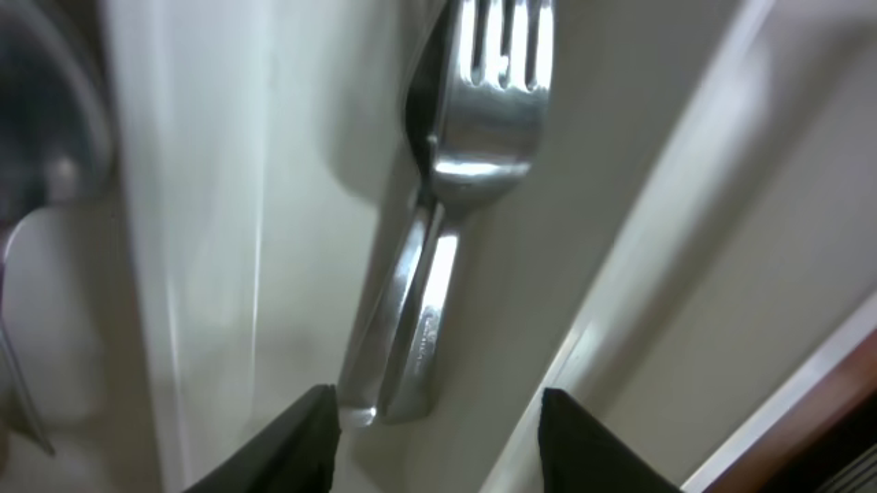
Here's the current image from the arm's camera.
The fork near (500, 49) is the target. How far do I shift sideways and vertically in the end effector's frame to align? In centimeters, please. right: 1.7 centimeters / up: 6.9 centimeters
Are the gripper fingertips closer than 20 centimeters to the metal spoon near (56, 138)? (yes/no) yes
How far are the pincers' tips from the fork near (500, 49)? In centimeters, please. 9.1 centimeters
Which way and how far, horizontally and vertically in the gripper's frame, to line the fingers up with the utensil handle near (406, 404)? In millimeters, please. left: 13 millimeters / down: 73 millimeters
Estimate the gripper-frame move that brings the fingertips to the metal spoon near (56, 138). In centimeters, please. left: 9.5 centimeters / up: 4.9 centimeters / forward: 3.9 centimeters
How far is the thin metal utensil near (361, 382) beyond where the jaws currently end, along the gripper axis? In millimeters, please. 72 millimeters
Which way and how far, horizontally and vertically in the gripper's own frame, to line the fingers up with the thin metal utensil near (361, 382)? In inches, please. left: 1.2 inches / down: 2.3 inches
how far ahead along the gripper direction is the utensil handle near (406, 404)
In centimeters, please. 7.6 centimeters
